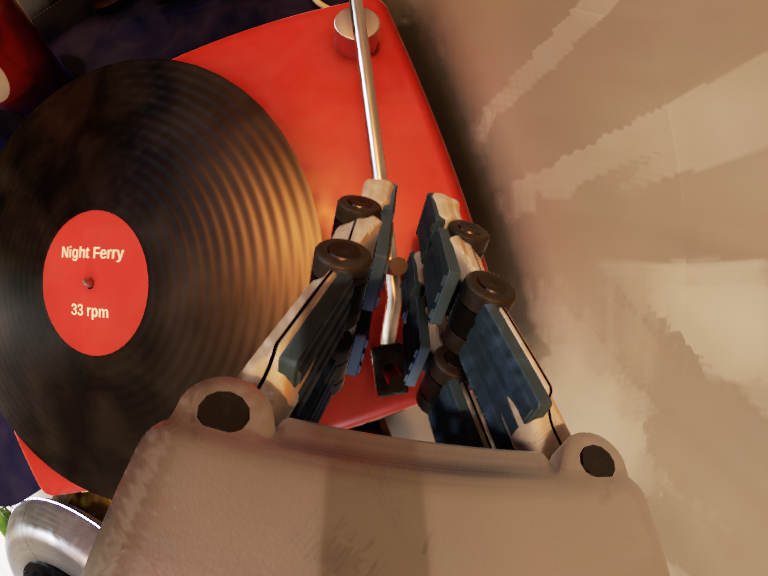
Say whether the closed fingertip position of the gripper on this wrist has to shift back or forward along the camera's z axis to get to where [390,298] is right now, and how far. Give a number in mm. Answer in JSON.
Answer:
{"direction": "forward", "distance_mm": 38}

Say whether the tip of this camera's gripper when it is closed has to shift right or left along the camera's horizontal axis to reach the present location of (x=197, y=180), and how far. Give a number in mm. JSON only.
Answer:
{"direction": "left", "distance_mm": 111}

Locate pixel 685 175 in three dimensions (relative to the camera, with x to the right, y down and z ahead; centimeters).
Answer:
(9.4, -3.5, 9.1)

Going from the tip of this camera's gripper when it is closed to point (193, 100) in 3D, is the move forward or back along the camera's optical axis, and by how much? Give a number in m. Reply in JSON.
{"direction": "forward", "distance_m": 0.045}

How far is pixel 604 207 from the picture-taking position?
13.8cm

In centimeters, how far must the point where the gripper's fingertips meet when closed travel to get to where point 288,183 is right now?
9.1

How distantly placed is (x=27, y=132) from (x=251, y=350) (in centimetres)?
23.9

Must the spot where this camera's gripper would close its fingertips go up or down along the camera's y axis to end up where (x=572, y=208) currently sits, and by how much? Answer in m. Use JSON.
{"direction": "up", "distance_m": 0.026}

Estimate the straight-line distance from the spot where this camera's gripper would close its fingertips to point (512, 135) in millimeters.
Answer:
103

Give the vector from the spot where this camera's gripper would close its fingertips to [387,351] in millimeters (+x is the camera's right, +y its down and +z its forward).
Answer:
(-4, 42, 36)

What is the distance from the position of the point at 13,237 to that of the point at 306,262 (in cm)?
22.1

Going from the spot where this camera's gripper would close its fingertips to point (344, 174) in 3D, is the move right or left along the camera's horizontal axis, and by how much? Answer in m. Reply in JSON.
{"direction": "left", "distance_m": 0.029}

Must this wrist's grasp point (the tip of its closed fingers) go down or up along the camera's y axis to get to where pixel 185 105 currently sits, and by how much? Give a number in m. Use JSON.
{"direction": "up", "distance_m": 0.099}

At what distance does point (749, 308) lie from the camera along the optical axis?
7.8cm

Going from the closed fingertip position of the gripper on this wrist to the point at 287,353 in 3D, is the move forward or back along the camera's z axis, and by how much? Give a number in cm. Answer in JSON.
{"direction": "back", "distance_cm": 8.4}

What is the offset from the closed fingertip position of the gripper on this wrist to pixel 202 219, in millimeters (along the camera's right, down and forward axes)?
(-107, -27, 48)

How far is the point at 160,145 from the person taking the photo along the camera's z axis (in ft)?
0.629

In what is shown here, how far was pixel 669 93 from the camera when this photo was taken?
0.084 m

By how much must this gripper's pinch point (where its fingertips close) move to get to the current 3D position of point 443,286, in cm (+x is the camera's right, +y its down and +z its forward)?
(1.1, 1.1, -4.4)

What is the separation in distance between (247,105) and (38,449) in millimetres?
285
